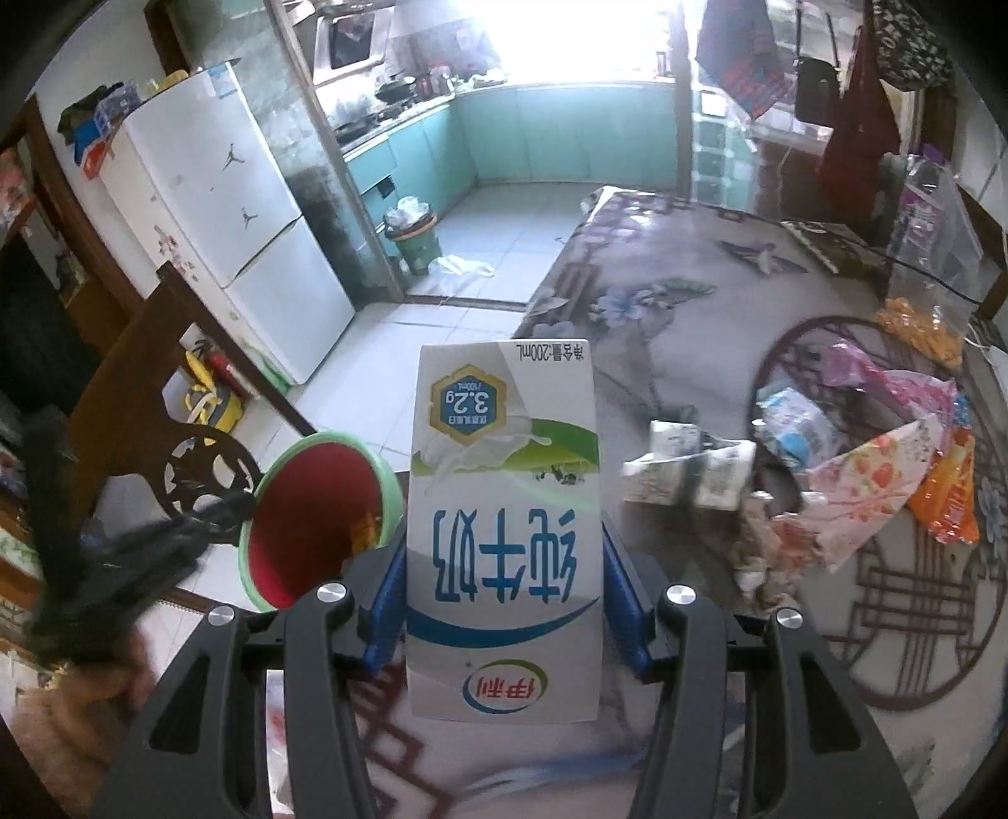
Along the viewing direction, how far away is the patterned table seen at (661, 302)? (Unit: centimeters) Approx. 37.8 centimeters.
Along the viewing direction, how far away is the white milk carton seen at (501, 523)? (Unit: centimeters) Approx. 9.5 centimeters.
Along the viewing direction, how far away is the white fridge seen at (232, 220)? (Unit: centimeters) Approx. 101.0 centimeters.
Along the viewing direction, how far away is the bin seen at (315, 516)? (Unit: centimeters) Approx. 53.6 centimeters.
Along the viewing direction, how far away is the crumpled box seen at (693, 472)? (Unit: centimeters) Approx. 22.1 centimeters.
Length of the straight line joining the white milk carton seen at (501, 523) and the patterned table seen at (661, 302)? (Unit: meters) Approx. 0.364 meters.
